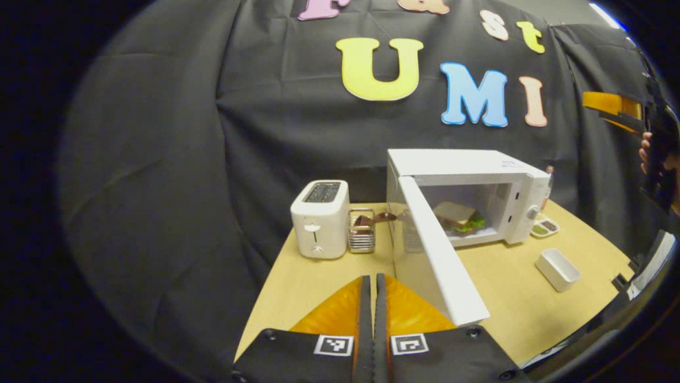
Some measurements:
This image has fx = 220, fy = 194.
> Point (x=229, y=223) from point (x=488, y=81), distance? (Unit: cm) Answer in JSON.
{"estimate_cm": 132.4}
> Give me the depth of point (x=229, y=223). (Unit: cm) Answer in JSON.
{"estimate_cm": 77.4}
> Which is the more distant of point (x=377, y=75) and point (x=347, y=247)? Answer in JSON.
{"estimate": "point (x=377, y=75)"}
> Need depth of point (x=404, y=62) from the camera. (Unit: cm) Answer in JSON.
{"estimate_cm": 66.9}
